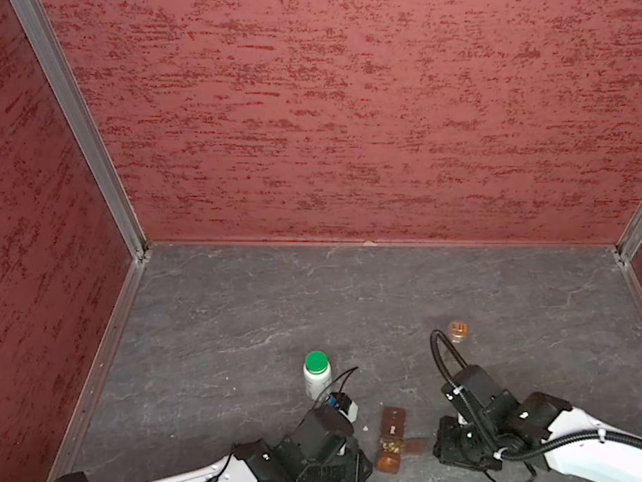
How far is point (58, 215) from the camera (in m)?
0.955
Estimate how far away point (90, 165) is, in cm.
107.1
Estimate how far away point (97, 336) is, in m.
1.116
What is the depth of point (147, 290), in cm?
116.3
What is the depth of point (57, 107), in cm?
95.8
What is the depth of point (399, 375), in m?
1.029
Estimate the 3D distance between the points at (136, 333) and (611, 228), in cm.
111.4
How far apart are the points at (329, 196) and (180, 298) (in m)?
0.404
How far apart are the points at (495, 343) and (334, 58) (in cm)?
63.6
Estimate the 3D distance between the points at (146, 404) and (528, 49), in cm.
95.0
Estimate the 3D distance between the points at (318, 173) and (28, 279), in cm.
57.9
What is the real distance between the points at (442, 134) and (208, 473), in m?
0.764
